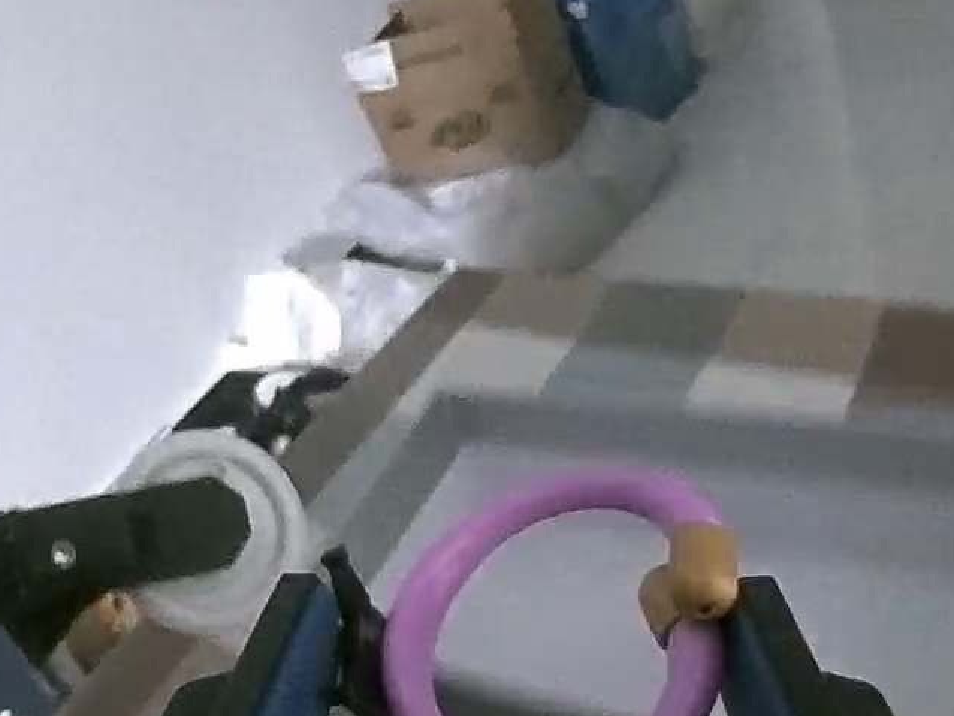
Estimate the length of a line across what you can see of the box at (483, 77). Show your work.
Actual size ≈ 29.1 cm
Opposite edges: (367, 115), (569, 49)
Size in pixels = sqrt((569 - 367)^2 + (115 - 49)^2) = 213 px
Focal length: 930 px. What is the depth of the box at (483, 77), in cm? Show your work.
Depth = focal length * actual size / size in pixels = 930 * 29.1 / 213 = 127.1 cm
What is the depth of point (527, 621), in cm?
29.4
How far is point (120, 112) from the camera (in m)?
1.036
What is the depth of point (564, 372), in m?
0.389
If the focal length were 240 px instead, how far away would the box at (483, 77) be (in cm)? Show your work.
Depth = focal length * actual size / size in pixels = 240 * 29.1 / 213 = 32.8 cm
